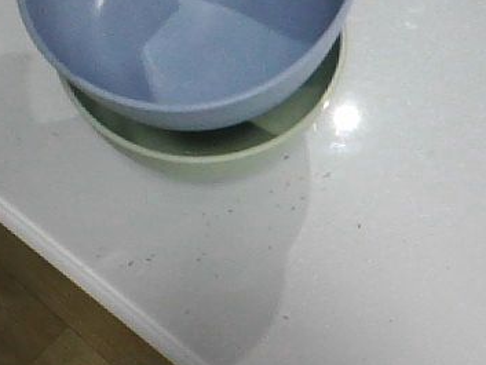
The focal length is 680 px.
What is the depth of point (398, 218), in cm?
34.7
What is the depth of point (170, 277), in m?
0.334
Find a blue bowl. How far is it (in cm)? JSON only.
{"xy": [186, 35], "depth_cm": 36.5}
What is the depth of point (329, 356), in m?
0.321
